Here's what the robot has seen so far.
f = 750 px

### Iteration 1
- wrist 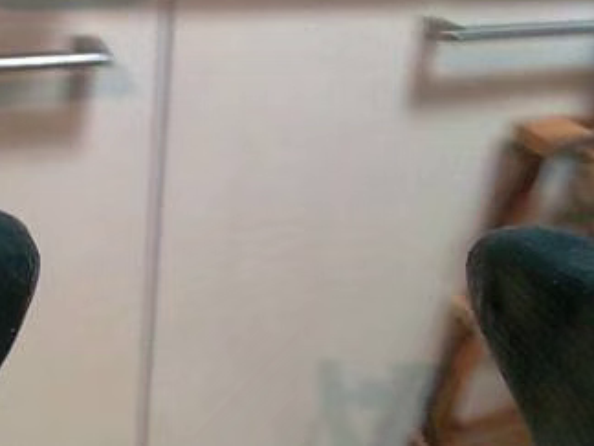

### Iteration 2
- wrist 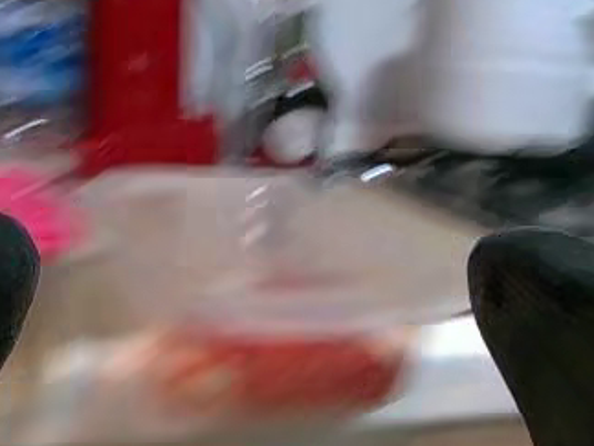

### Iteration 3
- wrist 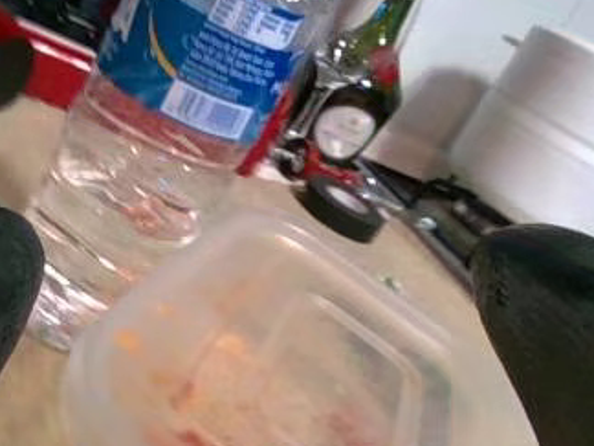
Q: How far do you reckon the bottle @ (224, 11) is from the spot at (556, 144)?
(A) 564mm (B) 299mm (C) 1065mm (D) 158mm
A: (A)
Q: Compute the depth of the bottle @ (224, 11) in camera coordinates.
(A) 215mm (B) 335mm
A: (A)
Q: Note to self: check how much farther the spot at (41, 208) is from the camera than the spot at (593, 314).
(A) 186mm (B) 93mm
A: (A)
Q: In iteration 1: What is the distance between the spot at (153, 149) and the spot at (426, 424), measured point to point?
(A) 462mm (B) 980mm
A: (A)
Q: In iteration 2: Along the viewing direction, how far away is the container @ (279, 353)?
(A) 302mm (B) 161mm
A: (A)
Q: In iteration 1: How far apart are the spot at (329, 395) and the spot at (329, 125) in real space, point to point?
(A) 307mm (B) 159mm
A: (A)
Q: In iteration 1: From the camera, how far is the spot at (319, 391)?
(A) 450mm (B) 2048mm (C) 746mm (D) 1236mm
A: (C)
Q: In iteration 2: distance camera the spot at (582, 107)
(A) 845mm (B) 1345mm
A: (A)
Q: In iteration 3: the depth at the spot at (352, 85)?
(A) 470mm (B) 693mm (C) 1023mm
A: (B)
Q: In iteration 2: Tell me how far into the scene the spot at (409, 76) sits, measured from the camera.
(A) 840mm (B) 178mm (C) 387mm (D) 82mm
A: (A)
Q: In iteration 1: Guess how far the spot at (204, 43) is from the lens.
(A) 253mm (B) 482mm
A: (B)
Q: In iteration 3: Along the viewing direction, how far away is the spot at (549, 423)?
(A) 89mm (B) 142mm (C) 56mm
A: (A)
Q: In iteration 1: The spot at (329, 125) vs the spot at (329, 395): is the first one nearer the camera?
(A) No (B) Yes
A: (B)
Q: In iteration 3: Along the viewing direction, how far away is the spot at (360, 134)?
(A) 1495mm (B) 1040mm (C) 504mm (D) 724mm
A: (D)
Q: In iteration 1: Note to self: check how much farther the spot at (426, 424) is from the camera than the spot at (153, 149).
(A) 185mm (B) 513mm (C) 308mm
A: (C)
